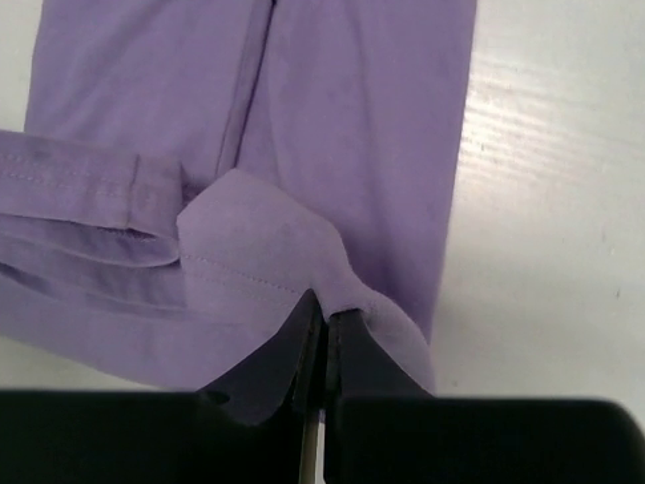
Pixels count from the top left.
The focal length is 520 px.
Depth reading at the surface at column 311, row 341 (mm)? 105 millimeters
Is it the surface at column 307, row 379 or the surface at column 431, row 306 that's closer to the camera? The surface at column 307, row 379
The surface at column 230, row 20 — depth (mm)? 267 millimeters
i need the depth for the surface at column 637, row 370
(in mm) 245 millimeters
